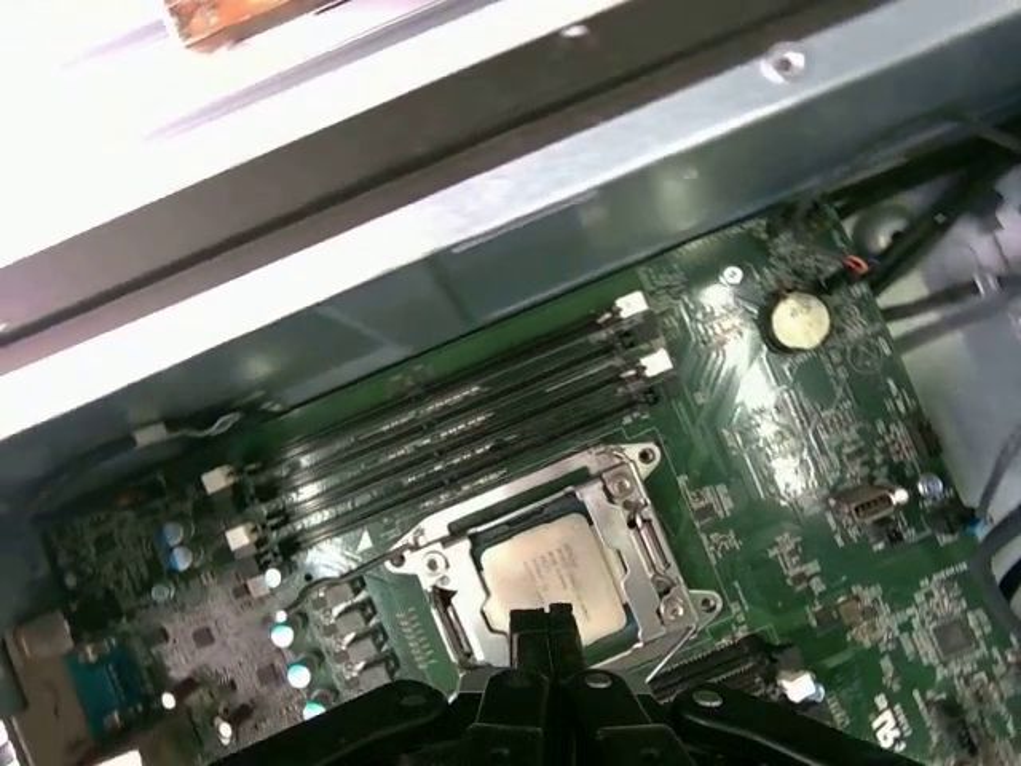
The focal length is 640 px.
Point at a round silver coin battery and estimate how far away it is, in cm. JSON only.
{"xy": [793, 319], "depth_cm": 21.6}
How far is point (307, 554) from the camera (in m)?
0.221
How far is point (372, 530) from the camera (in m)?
0.222
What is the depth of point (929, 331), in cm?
23.5
